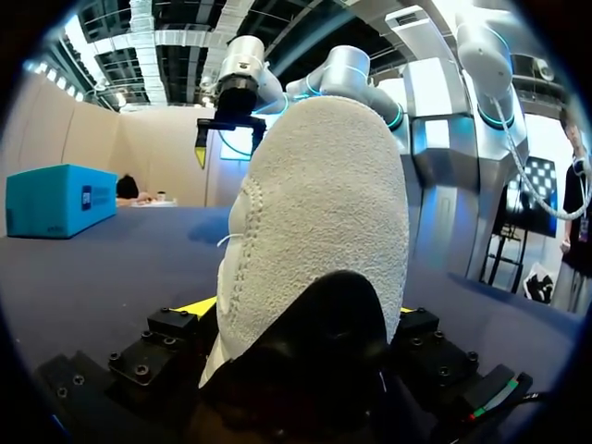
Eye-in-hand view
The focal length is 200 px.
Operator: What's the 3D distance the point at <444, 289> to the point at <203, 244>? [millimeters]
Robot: approx. 381 mm
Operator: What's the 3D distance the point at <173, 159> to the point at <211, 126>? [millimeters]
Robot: approx. 1994 mm
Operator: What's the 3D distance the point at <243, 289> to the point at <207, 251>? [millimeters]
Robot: approx. 257 mm
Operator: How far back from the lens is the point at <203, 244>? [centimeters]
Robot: approx. 31.1 cm
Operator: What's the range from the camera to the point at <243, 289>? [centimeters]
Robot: approx. 5.5 cm
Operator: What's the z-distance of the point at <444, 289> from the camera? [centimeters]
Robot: approx. 19.9 cm
